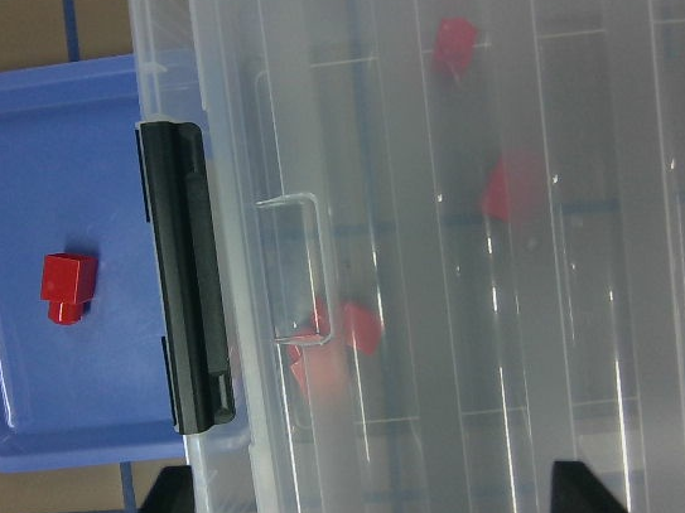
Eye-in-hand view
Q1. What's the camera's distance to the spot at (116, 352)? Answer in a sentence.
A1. The range from the camera to the spot at (116, 352) is 50.2 cm.

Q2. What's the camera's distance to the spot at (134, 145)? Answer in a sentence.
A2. The range from the camera to the spot at (134, 145) is 49.0 cm.

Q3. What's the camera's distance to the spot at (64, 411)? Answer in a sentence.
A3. The range from the camera to the spot at (64, 411) is 50.7 cm.

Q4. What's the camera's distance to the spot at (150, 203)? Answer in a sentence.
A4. The range from the camera to the spot at (150, 203) is 32.4 cm.

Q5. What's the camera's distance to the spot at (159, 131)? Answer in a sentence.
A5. The range from the camera to the spot at (159, 131) is 31.9 cm.

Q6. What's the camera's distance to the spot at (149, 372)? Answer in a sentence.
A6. The range from the camera to the spot at (149, 372) is 50.2 cm.

